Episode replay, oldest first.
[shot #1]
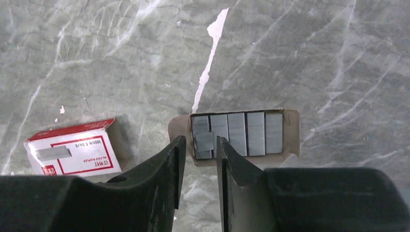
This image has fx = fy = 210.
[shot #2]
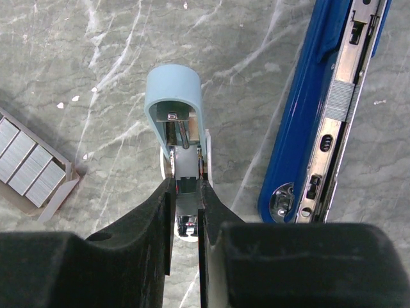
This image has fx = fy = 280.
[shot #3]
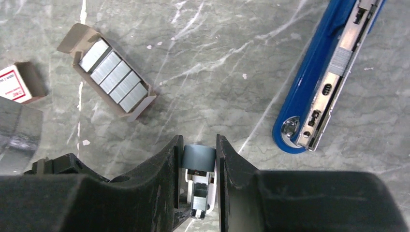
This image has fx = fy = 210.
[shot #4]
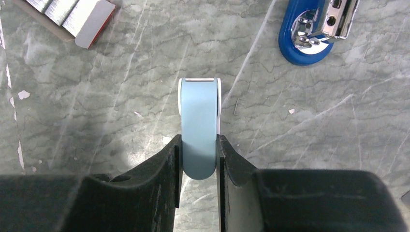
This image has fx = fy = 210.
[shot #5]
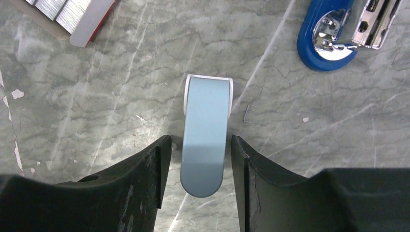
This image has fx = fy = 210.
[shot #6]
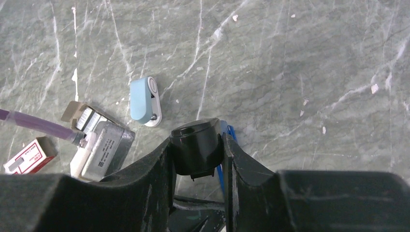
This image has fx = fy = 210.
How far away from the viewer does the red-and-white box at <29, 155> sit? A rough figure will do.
12 inches
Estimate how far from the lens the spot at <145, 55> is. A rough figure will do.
12 inches
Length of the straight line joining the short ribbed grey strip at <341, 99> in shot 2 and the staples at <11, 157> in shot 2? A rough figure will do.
8 inches
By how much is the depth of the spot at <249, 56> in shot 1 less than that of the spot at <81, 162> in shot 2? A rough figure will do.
1 inch
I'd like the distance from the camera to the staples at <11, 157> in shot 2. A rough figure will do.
7 inches
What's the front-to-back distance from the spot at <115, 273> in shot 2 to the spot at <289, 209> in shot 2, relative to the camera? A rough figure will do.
5 inches
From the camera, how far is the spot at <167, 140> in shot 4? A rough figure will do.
6 inches
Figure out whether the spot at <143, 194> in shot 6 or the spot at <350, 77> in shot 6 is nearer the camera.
the spot at <143, 194> in shot 6
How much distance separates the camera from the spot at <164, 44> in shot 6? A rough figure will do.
12 inches
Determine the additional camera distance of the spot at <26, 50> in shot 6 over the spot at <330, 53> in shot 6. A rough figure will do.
4 inches
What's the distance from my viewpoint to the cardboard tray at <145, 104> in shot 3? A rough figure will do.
8 inches
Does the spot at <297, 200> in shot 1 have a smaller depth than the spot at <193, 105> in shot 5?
yep
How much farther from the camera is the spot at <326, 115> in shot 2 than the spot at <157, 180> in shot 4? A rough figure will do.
3 inches
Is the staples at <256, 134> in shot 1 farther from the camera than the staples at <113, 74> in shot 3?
nope
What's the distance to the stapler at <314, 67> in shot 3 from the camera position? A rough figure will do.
7 inches
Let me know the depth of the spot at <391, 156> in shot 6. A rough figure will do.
9 inches
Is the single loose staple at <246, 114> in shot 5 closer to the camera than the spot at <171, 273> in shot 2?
yep
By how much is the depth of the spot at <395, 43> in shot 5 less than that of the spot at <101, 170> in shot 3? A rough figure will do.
4 inches
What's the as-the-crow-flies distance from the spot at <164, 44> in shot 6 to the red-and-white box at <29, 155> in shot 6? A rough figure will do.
10 inches
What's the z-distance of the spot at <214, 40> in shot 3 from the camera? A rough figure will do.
7 inches
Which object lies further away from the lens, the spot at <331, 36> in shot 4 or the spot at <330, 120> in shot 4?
the spot at <330, 120> in shot 4
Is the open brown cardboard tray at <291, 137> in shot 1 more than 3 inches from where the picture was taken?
yep
